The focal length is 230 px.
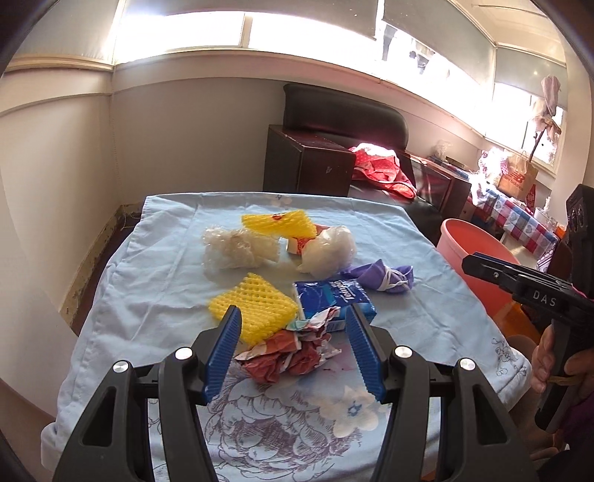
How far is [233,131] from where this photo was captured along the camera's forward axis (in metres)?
1.131

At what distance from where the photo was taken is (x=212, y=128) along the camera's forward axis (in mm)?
1083

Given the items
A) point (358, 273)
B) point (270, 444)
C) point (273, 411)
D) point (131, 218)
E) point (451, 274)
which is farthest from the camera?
point (131, 218)

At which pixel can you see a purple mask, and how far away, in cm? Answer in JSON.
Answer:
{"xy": [382, 278], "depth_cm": 26.2}

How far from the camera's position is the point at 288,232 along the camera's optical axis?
10.19 inches

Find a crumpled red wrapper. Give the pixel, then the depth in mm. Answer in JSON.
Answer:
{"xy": [288, 354], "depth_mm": 167}

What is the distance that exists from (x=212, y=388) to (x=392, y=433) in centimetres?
6.0

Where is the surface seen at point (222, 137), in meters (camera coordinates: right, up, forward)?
(-0.409, 0.646, 1.133)

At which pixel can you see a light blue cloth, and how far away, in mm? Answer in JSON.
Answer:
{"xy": [156, 282], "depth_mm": 228}

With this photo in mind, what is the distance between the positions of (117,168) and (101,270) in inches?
24.97

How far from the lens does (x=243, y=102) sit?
1038 millimetres

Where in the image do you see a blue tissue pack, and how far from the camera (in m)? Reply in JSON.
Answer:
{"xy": [334, 300], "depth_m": 0.210}

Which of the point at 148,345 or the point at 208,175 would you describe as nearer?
the point at 148,345

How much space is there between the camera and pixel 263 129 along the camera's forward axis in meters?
1.172

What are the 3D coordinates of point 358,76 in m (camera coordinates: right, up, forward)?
(0.387, 1.074, 1.052)

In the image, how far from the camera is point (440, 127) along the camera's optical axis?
1.459 m

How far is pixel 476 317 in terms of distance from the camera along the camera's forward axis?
0.766 feet

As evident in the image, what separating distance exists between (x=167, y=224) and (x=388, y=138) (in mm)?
1322

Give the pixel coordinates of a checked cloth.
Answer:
[520, 219]

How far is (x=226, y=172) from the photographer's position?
1283 mm

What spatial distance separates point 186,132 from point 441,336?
53.75 inches

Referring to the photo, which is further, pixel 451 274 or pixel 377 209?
pixel 377 209
